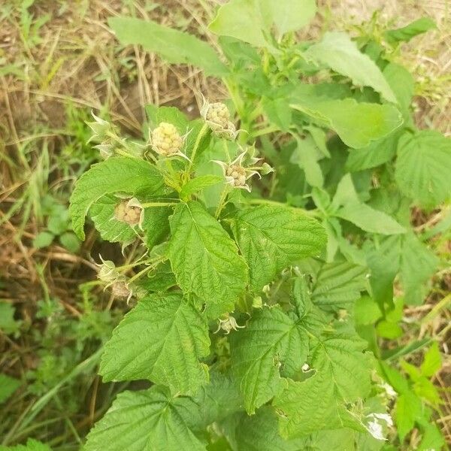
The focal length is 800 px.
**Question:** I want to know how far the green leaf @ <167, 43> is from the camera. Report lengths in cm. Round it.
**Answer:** 49

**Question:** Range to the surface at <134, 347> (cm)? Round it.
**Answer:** 37

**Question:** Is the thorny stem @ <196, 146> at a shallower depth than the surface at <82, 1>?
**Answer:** Yes

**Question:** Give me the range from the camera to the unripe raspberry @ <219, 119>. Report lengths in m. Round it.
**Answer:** 0.34

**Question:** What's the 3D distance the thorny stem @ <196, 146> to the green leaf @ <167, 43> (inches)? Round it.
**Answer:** 7

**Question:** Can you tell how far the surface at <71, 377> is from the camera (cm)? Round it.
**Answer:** 59

